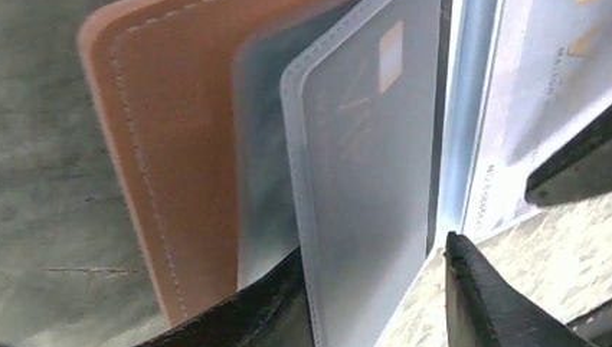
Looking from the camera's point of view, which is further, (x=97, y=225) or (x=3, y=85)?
(x=97, y=225)

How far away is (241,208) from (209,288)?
21 mm

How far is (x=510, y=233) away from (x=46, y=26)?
16.7 cm

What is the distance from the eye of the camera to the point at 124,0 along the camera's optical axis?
9.9 centimetres

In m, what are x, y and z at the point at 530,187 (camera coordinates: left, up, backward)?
(-0.055, -0.004, -0.145)

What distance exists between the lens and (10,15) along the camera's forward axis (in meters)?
0.094

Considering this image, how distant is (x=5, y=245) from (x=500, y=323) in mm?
83

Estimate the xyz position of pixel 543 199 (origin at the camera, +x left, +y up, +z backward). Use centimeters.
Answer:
(-5.9, -0.6, -14.7)

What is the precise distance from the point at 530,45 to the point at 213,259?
8.4 cm

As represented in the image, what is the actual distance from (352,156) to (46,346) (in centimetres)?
7.2

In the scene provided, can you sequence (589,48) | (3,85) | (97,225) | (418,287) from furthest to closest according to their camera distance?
(418,287)
(589,48)
(97,225)
(3,85)

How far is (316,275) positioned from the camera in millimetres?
116

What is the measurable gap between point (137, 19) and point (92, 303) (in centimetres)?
6.2

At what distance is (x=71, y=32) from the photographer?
0.325ft

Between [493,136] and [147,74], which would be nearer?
[147,74]

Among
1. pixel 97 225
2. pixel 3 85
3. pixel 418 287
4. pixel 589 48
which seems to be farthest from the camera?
pixel 418 287

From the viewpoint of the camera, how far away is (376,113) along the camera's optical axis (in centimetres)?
11.7

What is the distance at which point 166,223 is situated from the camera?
0.393ft

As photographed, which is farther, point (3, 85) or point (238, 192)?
point (238, 192)

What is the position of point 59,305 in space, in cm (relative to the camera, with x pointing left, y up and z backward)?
(4.6, -2.5, -12.8)

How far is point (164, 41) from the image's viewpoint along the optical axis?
3.96 inches

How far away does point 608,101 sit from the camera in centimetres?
17.1

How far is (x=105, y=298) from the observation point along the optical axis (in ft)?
0.438
